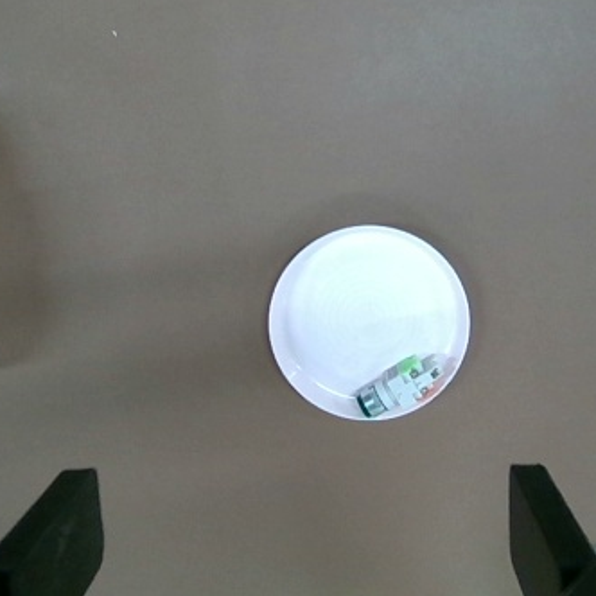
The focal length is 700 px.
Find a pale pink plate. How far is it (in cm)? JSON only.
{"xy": [347, 306], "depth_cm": 65.0}
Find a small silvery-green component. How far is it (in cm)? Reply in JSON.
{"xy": [404, 383], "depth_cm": 63.0}
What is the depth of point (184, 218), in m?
0.643
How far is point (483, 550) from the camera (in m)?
0.685
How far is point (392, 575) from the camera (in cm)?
69.0
